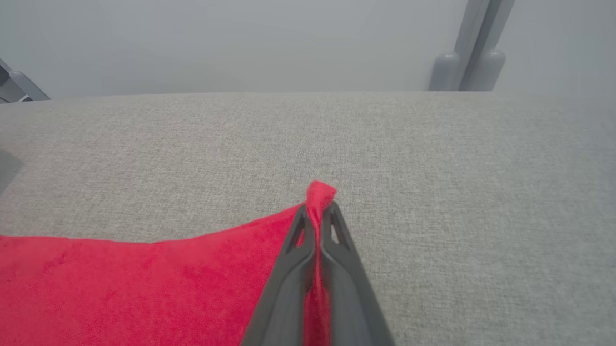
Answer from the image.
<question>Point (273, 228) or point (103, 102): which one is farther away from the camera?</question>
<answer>My answer is point (103, 102).</answer>
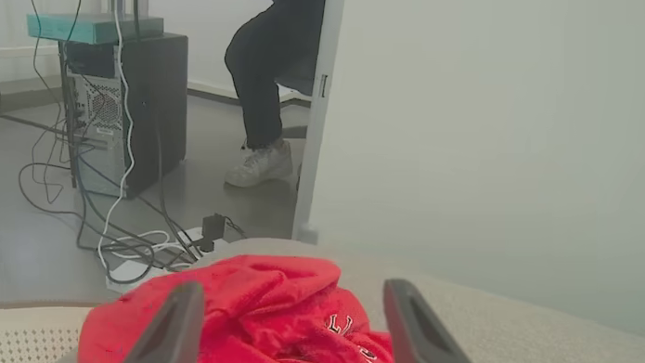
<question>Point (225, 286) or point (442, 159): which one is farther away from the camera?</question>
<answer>My answer is point (442, 159).</answer>
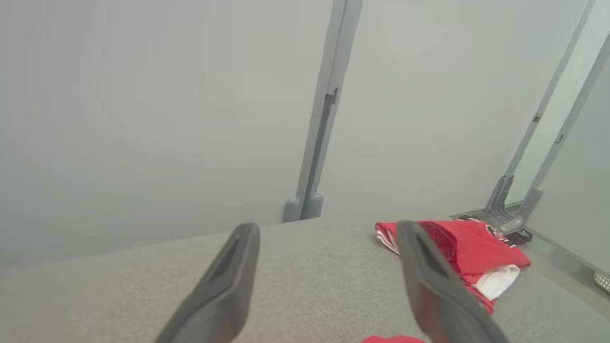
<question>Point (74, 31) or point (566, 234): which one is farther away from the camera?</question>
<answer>My answer is point (566, 234).</answer>
